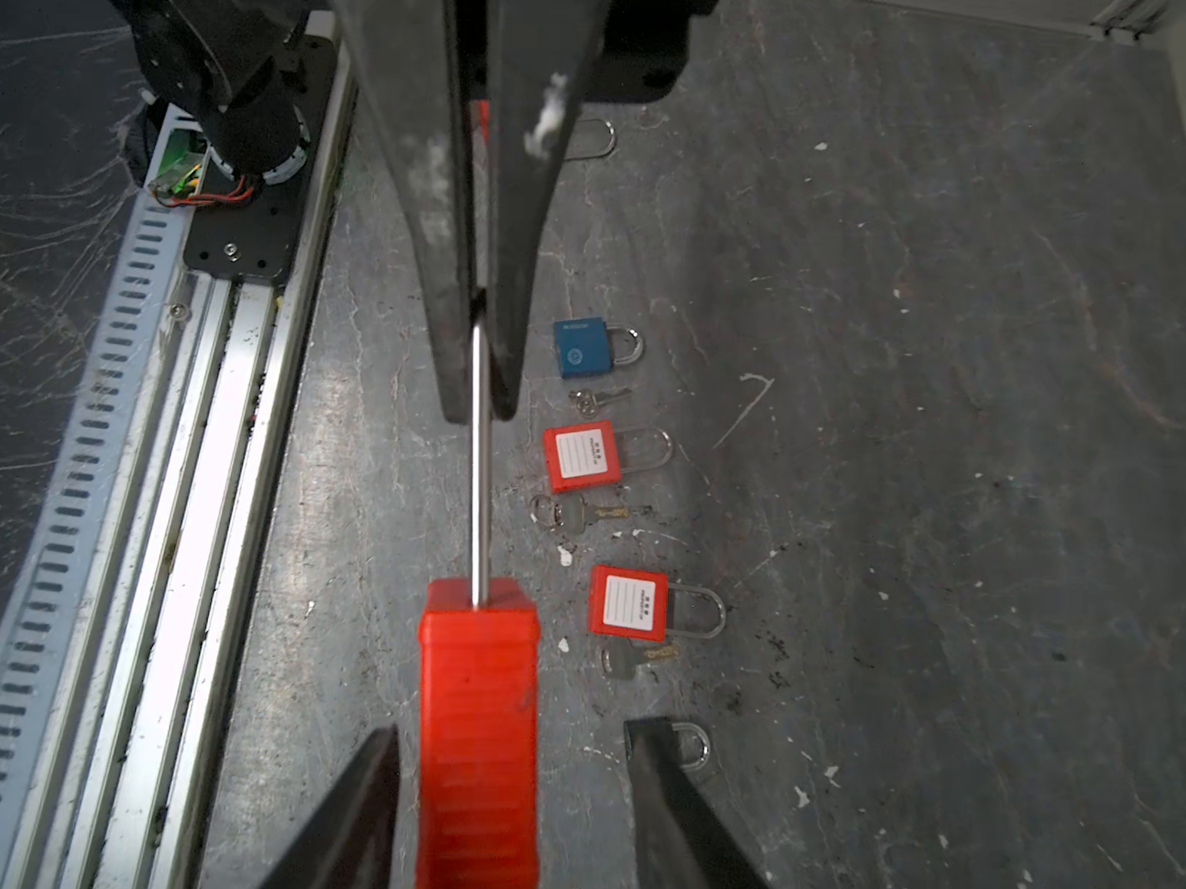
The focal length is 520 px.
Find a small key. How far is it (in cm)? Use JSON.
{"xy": [596, 400], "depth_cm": 36.5}
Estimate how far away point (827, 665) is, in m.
0.337
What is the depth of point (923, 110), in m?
0.438
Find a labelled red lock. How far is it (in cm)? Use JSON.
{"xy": [583, 455], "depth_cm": 33.6}
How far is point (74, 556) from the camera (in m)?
0.322
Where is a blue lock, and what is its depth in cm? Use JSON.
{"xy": [583, 348], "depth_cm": 35.8}
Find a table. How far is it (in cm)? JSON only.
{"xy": [929, 478], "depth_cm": 36.9}
